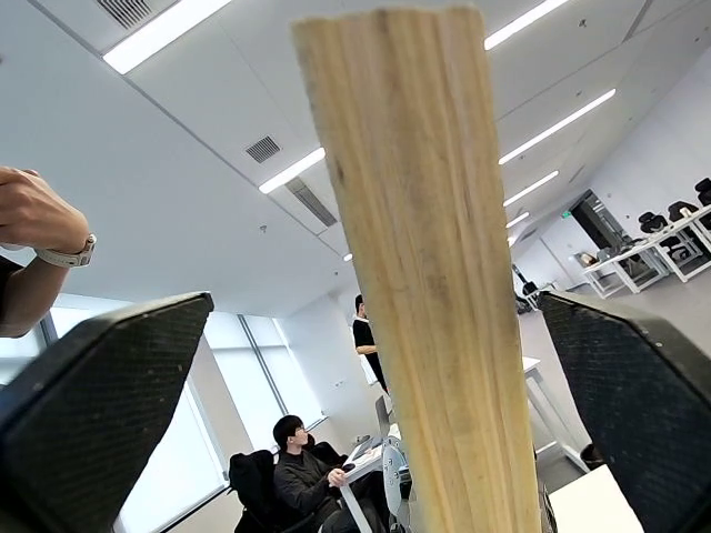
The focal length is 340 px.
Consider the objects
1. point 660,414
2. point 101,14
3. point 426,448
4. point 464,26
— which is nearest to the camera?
point 660,414

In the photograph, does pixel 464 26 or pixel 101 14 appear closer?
pixel 464 26

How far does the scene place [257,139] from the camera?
202.1 centimetres

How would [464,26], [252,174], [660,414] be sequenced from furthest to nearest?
[252,174], [464,26], [660,414]

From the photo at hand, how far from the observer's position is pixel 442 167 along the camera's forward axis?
8.4cm

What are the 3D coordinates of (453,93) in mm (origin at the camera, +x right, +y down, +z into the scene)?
(20, -45, 81)

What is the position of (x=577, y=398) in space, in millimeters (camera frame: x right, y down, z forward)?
(49, 28, 81)

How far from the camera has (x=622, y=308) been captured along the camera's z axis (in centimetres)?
7.0

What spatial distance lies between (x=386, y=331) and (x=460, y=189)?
0.043m

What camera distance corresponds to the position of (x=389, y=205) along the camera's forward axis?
8.6cm

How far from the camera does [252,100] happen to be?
1792 mm

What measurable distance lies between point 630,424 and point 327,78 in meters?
0.095

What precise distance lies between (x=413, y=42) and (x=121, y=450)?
0.103 metres

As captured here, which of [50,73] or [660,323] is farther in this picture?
[50,73]

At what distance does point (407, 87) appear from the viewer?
0.079 m

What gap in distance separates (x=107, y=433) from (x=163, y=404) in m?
0.016

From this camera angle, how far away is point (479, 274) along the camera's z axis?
0.092 metres

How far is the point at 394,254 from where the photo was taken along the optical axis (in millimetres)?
89

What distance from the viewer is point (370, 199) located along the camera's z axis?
0.280 feet

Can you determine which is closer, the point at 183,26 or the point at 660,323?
the point at 660,323

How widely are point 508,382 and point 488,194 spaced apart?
0.183 feet

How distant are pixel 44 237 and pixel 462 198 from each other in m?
0.502

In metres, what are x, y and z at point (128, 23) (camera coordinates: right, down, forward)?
(-0.897, -0.958, 1.237)
